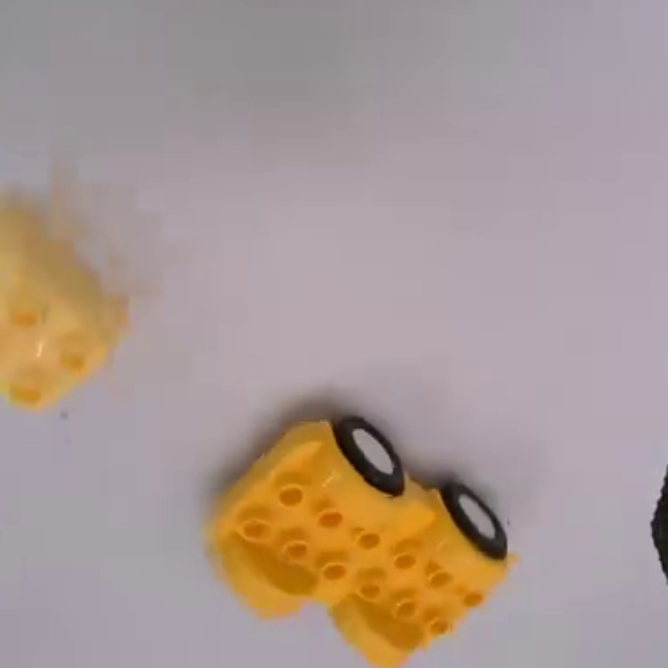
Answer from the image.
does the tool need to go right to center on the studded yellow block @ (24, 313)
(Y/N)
N
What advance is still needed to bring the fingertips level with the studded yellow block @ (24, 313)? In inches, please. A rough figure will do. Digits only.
3
